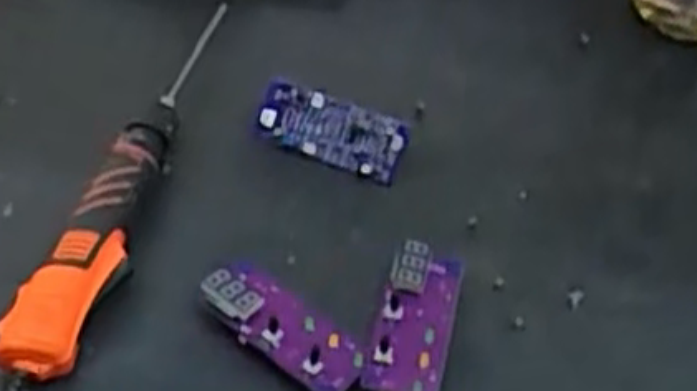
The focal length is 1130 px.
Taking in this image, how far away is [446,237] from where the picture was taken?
0.782 meters

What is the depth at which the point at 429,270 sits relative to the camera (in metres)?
0.757

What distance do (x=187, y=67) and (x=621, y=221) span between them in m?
0.338

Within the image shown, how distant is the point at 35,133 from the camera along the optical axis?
84.3 cm

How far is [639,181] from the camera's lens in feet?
2.780

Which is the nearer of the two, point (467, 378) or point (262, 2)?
point (467, 378)

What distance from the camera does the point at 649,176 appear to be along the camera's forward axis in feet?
2.788

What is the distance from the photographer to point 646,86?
0.934 meters

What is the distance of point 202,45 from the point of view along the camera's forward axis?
2.871 feet

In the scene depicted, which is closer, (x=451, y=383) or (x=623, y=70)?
(x=451, y=383)

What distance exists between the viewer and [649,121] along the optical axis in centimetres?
90.5

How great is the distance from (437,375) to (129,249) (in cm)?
21.6

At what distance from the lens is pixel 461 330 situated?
73.0cm

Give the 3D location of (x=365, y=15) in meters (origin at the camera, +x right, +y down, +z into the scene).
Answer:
(0.014, -0.153, 0.968)

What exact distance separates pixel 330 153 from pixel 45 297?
247mm

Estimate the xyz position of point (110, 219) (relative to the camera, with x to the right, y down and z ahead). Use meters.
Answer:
(-0.157, 0.016, 0.739)

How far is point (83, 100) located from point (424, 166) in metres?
0.267

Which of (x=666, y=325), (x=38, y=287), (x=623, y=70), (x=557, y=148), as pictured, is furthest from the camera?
(x=623, y=70)

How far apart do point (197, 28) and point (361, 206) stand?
0.646 ft

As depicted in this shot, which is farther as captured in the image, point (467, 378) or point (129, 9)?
point (129, 9)

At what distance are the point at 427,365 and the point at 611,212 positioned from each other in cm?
20.4

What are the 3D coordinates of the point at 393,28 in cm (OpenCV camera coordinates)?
(3.6, -13.6, 93.1)

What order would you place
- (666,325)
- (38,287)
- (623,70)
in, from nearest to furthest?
(38,287) < (666,325) < (623,70)
